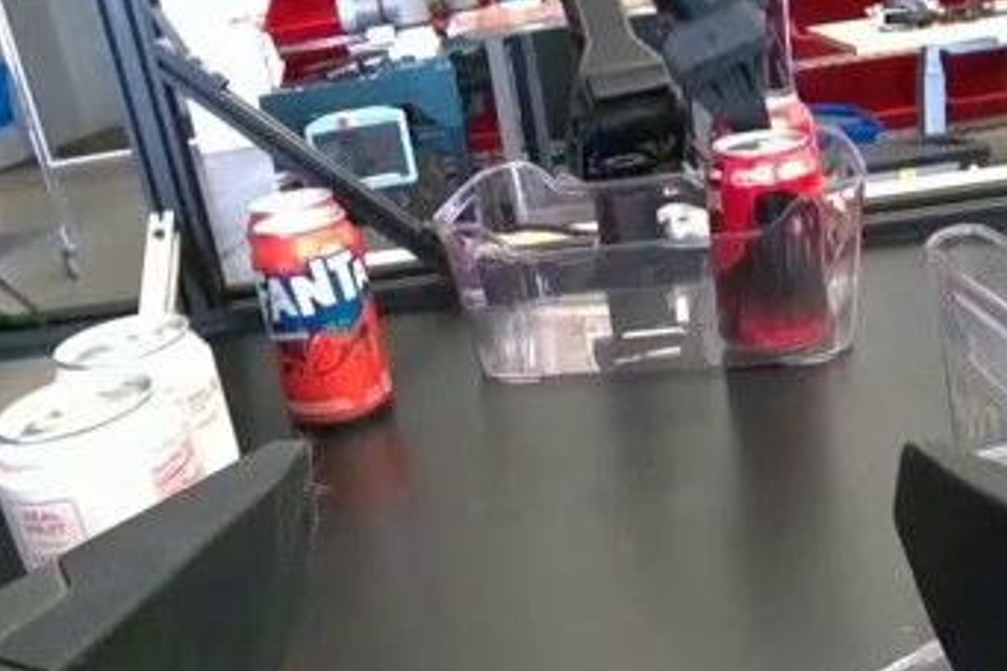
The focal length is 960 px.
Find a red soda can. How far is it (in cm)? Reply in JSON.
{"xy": [767, 201], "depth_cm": 53.6}
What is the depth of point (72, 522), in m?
0.31
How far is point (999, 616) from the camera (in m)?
0.09
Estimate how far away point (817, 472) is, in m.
0.45
